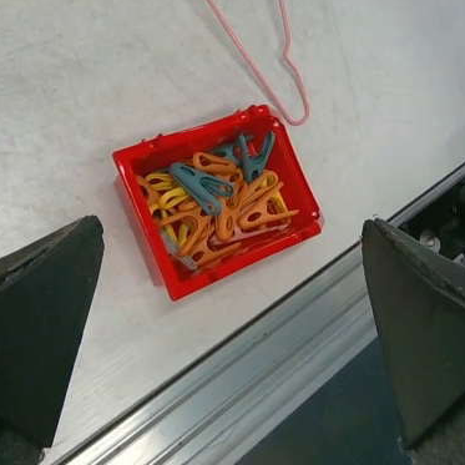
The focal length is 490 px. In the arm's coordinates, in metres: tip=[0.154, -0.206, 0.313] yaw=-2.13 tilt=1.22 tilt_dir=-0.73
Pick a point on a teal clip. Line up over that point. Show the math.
Teal clip: at (254, 166)
Where the gripper would land: (98, 286)
Error right in the image ≈ 0.126 m
Error up in the image ≈ 0.111 m
Image right, in the arm's axes = (cos(yaw), sin(yaw)) = (cos(-2.13), sin(-2.13)) = (-0.531, -0.848)
Image up, in the arm's axes = (-sin(yaw), cos(yaw)) = (0.848, -0.531)
Move = error right * image right + error up * image up = 0.126 * (-0.531, -0.848) + 0.111 * (0.848, -0.531) = (0.027, -0.166) m
Goal = tip + move = (0.154, -0.206) + (0.027, -0.166) = (0.181, -0.372) m
Distance to move = sqrt(0.027^2 + (-0.166)^2) = 0.168 m
Lined up already (within 0.02 m)? 0.168 >= 0.02, so no
